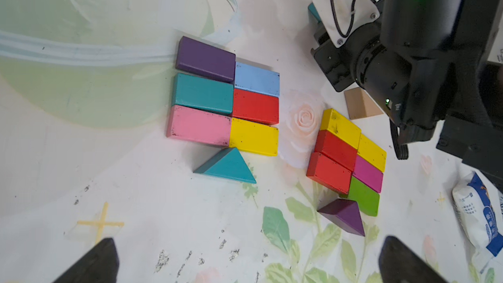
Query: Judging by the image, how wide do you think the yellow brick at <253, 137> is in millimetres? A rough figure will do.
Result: 30 millimetres
